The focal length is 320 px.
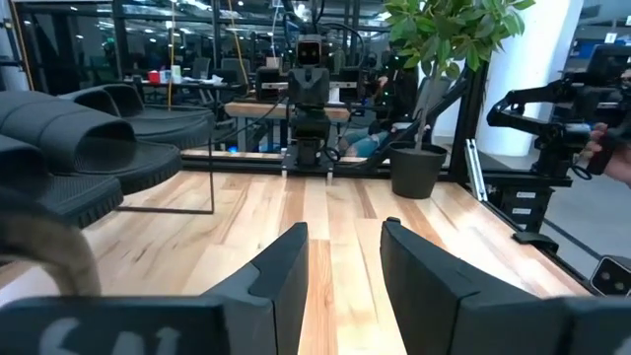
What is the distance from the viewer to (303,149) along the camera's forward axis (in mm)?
753

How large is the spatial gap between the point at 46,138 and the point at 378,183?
619mm

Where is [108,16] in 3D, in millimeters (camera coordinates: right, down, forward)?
(-2748, -2165, 4155)

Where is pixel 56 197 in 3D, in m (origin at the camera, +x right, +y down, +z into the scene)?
(-0.151, 0.010, 0.182)

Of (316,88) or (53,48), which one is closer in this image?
(316,88)

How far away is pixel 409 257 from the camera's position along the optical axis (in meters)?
0.077

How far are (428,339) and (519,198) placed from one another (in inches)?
33.64

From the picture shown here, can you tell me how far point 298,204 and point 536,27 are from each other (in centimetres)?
420.6

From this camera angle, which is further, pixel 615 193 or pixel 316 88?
pixel 615 193

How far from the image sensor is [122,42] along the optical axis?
13.934 feet

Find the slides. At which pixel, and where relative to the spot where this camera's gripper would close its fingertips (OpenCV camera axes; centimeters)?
(94, 148), offset (-18.6, -4.4, 13.9)

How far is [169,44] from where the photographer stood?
423.7cm

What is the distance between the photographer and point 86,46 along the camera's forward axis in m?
4.262

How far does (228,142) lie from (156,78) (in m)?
2.327

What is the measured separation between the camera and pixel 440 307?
0.064m

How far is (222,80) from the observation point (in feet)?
13.930

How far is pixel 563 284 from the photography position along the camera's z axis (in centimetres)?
40.8
